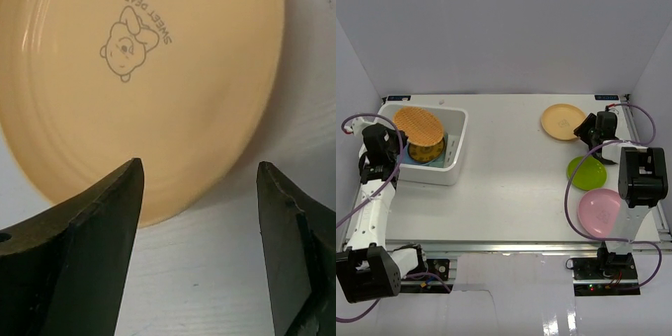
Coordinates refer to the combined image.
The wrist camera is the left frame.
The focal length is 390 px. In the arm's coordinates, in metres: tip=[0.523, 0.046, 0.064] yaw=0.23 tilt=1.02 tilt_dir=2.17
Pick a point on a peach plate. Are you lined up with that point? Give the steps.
Peach plate: at (137, 44)
Going straight down, the gripper lands at: (232, 168)
Offset right in the image ≈ -0.068 m
Offset up in the image ≈ 0.066 m
Image right, in the arm's axes = (cos(yaw), sin(yaw)) = (cos(0.23), sin(0.23)) = (0.974, 0.228)
Image up, in the arm's axes = (-sin(yaw), cos(yaw)) = (-0.228, 0.974)
Move = offset right × image right + offset up × image up = -0.068 × (0.974, 0.228) + 0.066 × (-0.228, 0.974) = (-0.081, 0.049) m
New position = tip + move = (0.523, 0.046) + (-0.081, 0.049) = (0.442, 0.095) m
Distance to move = √((-0.081)² + 0.049²) = 0.095 m
Lined up (within 0.02 m)? 0.095 ≥ 0.02, so no
